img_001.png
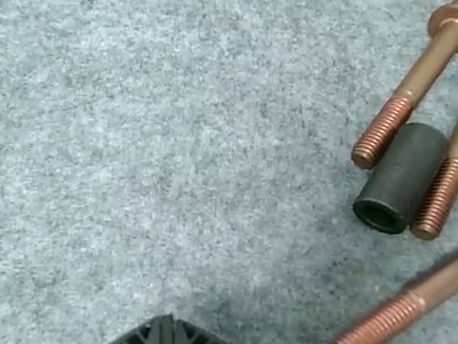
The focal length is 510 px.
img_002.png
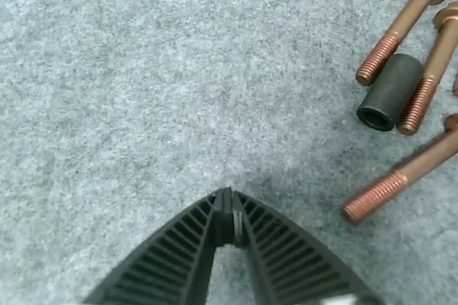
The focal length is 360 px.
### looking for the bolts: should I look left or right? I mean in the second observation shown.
right

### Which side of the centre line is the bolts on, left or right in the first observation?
right

